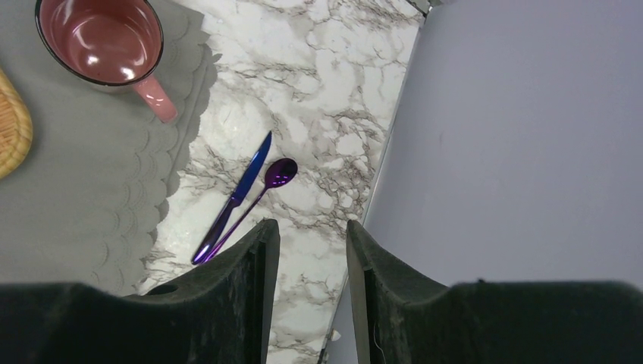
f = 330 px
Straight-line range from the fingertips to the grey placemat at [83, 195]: 348 millimetres.
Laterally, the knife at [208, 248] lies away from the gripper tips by 155 millimetres to the left.
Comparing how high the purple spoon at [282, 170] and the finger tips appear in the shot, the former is higher.
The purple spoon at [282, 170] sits 336 millimetres from the gripper's fingertips.
